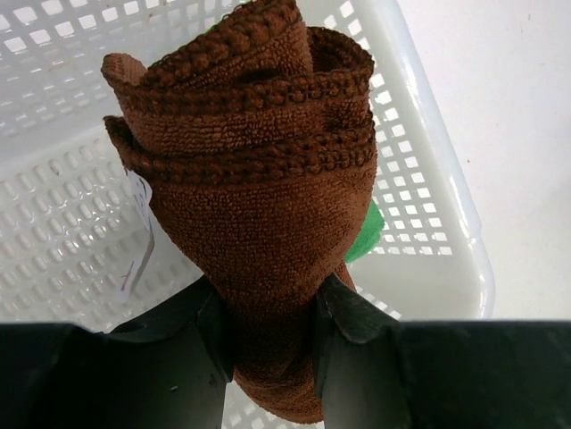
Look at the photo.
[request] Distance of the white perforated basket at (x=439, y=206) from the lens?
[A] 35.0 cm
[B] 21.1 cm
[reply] B
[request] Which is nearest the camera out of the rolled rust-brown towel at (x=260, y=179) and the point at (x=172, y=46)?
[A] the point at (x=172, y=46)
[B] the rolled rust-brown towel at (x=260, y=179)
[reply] B
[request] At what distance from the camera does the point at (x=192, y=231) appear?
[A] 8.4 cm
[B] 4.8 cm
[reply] A
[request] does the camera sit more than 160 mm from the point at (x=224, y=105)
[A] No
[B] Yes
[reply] A
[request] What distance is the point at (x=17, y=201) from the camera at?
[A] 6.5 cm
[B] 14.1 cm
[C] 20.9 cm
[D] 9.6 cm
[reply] C
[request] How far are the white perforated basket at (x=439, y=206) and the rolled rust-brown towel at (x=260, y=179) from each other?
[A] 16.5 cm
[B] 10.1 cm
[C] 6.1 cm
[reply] A
